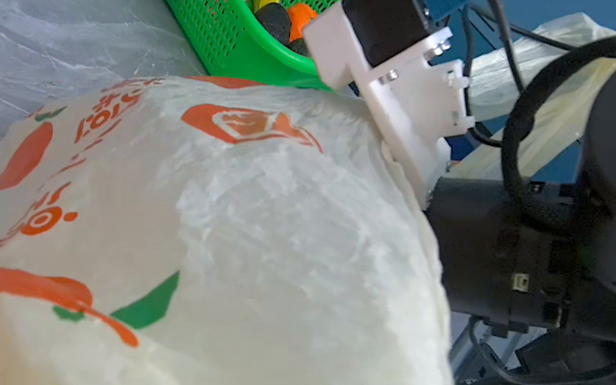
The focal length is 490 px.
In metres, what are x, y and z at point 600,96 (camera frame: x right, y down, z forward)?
(0.074, -0.023, 0.170)

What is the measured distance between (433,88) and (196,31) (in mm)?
400

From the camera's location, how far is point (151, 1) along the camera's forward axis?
0.576 meters

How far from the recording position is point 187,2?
1.850ft

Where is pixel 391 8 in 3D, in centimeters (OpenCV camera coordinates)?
(2.8, -6.6, 21.8)

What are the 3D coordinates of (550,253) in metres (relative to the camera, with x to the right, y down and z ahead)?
(0.085, 0.023, 0.224)

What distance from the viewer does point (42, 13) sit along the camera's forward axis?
0.442 meters

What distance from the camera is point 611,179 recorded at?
0.158m

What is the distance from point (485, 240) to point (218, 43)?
392mm

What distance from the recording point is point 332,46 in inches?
8.97

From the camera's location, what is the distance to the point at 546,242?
22.5 centimetres

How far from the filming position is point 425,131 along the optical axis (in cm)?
23.5

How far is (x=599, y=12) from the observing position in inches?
28.14

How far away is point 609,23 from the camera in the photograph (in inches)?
28.07
